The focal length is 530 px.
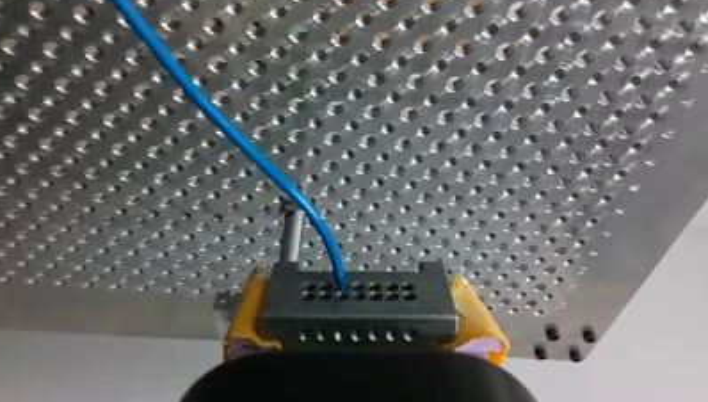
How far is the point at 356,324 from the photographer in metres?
0.119

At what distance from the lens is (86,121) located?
0.974 feet

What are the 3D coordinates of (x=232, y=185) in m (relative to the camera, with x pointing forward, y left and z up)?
(0.331, 0.075, 0.009)

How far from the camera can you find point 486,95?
0.283 meters

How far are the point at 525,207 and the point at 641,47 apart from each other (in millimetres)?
113

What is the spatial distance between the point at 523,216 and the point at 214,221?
0.656 ft

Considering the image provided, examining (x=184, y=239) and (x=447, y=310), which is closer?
(x=447, y=310)

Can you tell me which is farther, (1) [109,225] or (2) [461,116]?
(1) [109,225]

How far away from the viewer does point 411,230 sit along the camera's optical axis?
1.160 feet

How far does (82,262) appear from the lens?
37.8cm

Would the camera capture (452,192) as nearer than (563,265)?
Yes

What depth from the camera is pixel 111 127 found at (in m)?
0.299

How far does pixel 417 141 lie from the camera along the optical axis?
304mm

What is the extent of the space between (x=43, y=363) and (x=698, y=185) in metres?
0.530

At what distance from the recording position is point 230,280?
15.41 inches

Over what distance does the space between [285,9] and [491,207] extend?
0.173 metres

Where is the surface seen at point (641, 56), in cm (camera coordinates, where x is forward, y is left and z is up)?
(26.7, -14.1, 7.1)

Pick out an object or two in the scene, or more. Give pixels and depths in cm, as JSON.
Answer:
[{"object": "grey metal connector block", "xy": [360, 301], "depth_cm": 12.3}]
